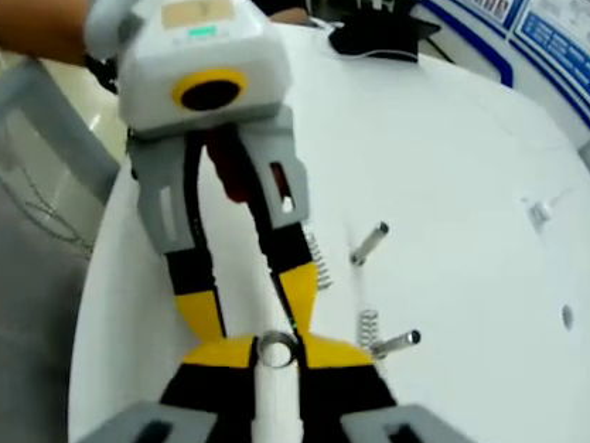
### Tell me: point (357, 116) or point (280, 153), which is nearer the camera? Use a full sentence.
Of point (357, 116) and point (280, 153), the one in front from the camera's view is point (280, 153).

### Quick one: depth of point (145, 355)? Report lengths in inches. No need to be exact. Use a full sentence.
Measured from the camera, point (145, 355) is 8 inches away.

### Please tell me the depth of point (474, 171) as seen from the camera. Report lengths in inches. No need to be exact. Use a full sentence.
Point (474, 171) has a depth from the camera of 16 inches.

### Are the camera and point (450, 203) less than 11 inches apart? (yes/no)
No

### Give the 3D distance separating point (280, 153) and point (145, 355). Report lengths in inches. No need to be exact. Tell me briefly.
Straight-line distance, point (280, 153) to point (145, 355): 7 inches.

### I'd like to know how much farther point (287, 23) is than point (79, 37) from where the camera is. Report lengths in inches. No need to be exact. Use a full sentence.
Compared with point (79, 37), point (287, 23) is farther from the lens by 30 inches.

